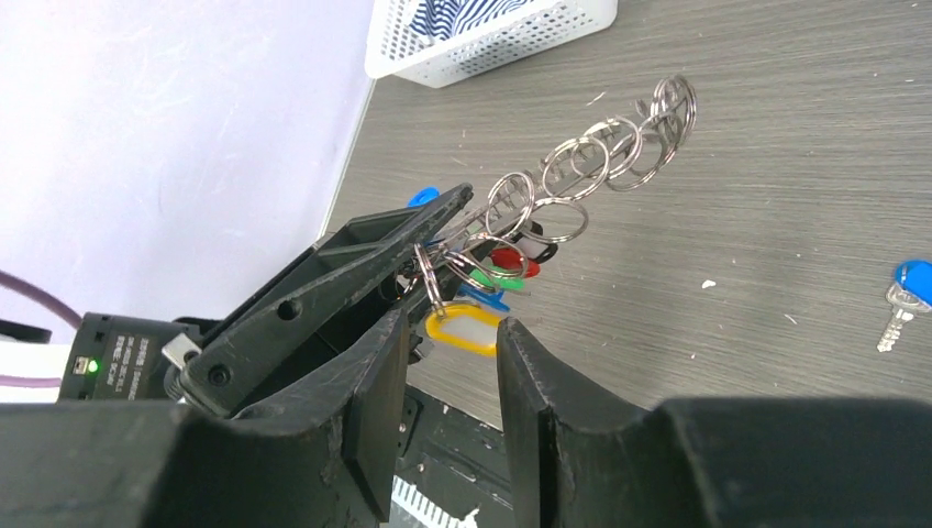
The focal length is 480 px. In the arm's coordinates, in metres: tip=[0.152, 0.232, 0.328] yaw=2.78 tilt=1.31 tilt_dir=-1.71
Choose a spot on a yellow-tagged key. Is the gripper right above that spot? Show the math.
Yellow-tagged key: pixel (467, 329)
Going straight down, the gripper lands at: (700, 398)
Offset right in the image ≈ -0.015 m
Offset up in the image ≈ 0.007 m
Image right, in the arm's axes = (cos(yaw), sin(yaw)) = (cos(2.78), sin(2.78)) = (-0.935, 0.354)
Image up, in the arm's axes = (-sin(yaw), cos(yaw)) = (-0.354, -0.935)
Move = offset right × image right + offset up × image up = -0.015 × (-0.935, 0.354) + 0.007 × (-0.354, -0.935) = (0.012, -0.012) m
Target = tip + move = (0.152, 0.232) + (0.012, -0.012) = (0.164, 0.220) m
Length of the move = √(0.012² + (-0.012)²) = 0.017 m
Lined up (within 0.02 m)? 0.017 < 0.02, so yes
